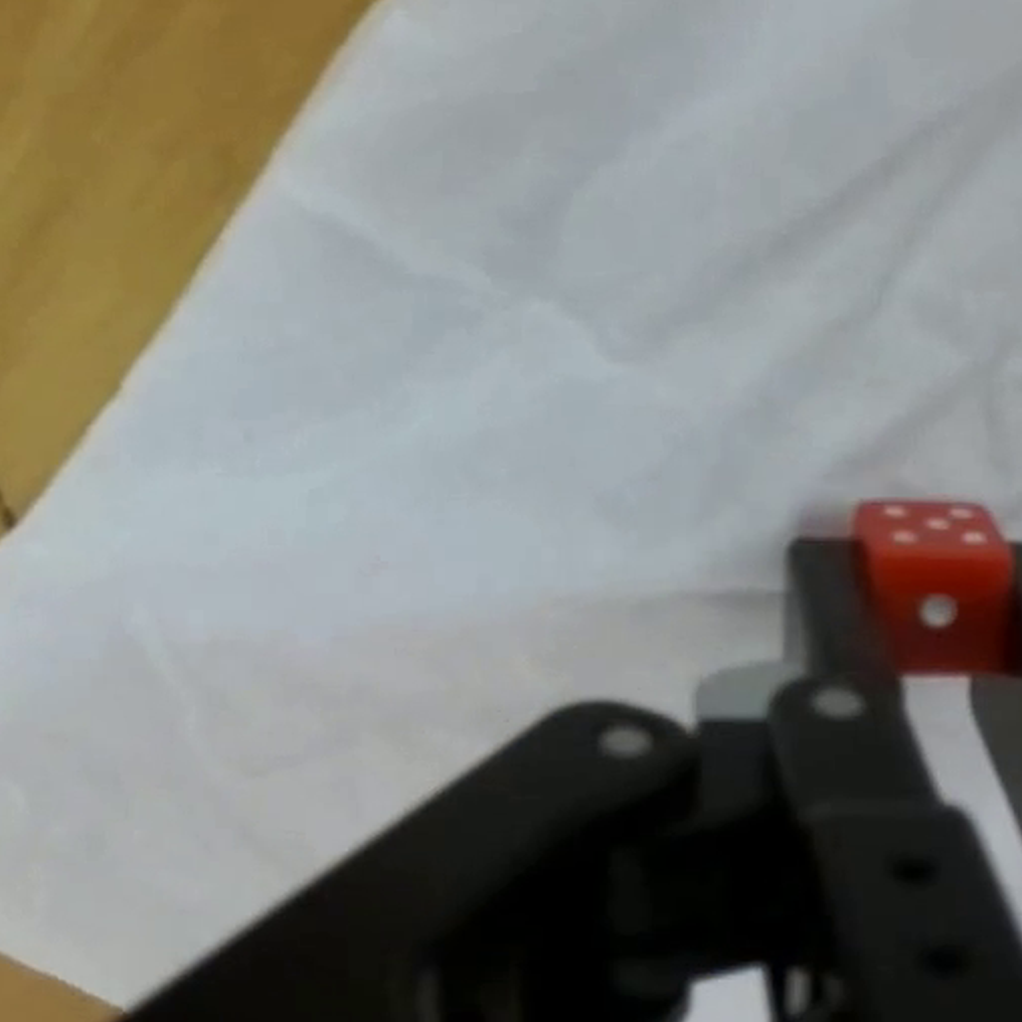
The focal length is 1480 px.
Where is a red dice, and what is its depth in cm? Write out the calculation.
Location: (934, 586)
Opposite edges: (868, 587), (1012, 587)
Size in pixels = 1012 − 868 = 144 px
True size ≈ 1.5 cm
Depth = focal length × true size / size in pixels = 1480 × 1.5 / 144 = 15.4 cm
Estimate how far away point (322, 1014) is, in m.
0.089
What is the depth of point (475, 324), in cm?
17.0
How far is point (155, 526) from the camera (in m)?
0.177
